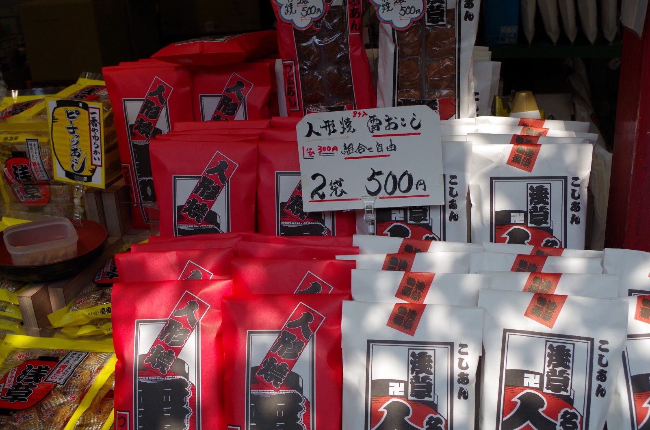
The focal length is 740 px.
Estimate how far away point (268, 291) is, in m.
0.783
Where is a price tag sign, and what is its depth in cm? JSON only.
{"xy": [371, 158], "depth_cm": 87.4}
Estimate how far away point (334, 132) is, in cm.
88.0
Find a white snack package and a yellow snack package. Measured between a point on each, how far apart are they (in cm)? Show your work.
White snack package: pixel (418, 287), depth ≈ 75.5 cm
Yellow snack package: pixel (84, 308), depth ≈ 95.3 cm
Gap in the image plane ≈ 41.1 cm
Depth gap = 95.3 - 75.5 = 19.8 cm
Straight-line distance = √(gap in the image plane² + depth gap²) = √(41.1² + 19.8²) = 45.6 cm
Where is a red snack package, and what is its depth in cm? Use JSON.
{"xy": [144, 121], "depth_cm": 106.0}
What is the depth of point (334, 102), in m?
1.012
